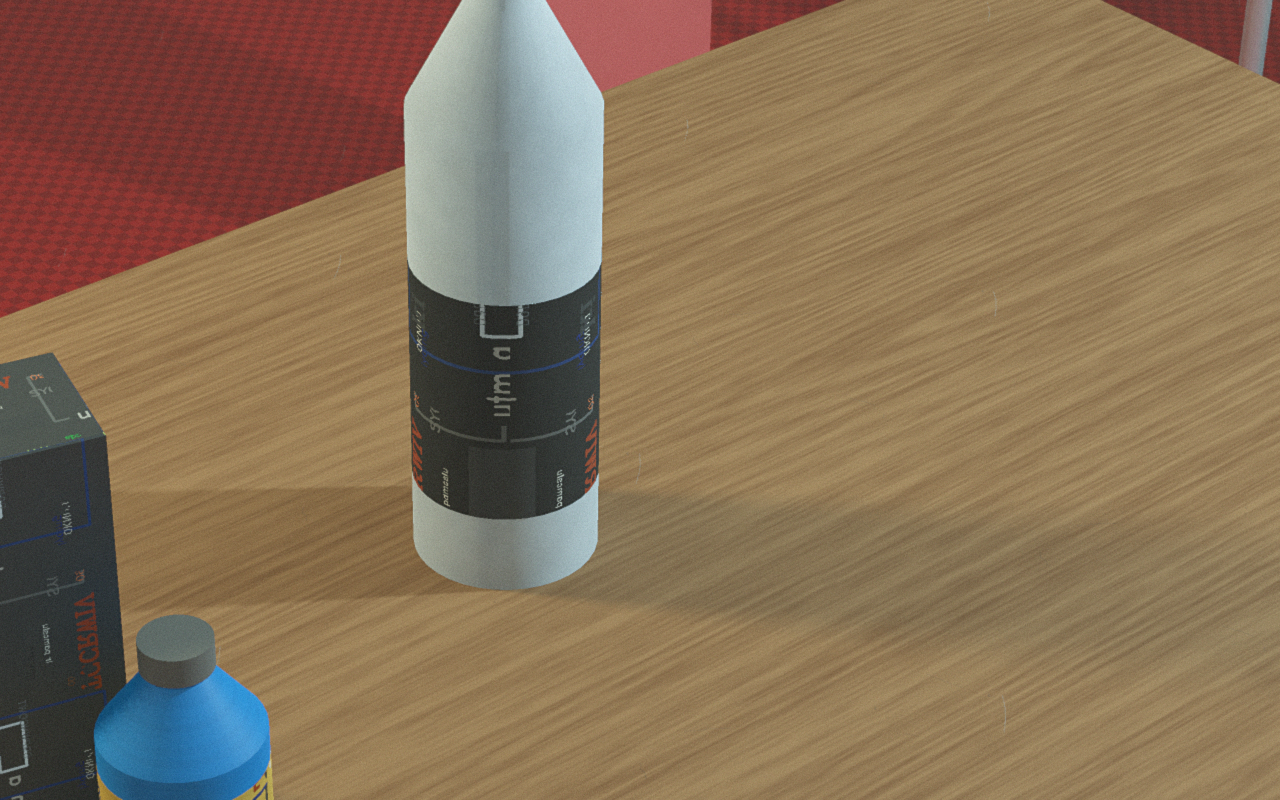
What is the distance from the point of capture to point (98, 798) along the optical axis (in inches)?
53.74

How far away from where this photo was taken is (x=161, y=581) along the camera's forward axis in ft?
5.066

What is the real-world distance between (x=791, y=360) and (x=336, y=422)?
240 mm

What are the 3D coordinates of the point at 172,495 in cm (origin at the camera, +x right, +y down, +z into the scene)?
(-22.7, 4.6, 160.4)

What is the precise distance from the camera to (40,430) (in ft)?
4.189

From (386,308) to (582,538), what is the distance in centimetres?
25.5

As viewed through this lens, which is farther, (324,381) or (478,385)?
(324,381)

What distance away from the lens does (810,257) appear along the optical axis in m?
1.807

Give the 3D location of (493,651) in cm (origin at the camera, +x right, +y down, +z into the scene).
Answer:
(-6.7, 11.4, 150.4)

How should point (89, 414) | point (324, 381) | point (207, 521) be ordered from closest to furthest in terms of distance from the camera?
point (89, 414) < point (207, 521) < point (324, 381)

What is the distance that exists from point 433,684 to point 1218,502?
0.406 m

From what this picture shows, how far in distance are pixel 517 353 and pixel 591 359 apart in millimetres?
45

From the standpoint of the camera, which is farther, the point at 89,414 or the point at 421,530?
the point at 421,530

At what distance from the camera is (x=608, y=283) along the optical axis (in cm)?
178.0

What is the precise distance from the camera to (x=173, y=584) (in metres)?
1.542

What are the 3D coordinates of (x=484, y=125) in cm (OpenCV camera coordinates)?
(-6.7, -11.8, 141.7)

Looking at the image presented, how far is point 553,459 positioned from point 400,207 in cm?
37.2

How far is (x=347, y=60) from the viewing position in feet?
11.173

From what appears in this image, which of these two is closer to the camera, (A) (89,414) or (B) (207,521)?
(A) (89,414)

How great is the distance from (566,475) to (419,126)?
0.188m

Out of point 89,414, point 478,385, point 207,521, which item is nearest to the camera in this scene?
point 89,414

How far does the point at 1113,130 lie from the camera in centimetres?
193.8

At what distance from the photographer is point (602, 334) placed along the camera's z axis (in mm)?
1736
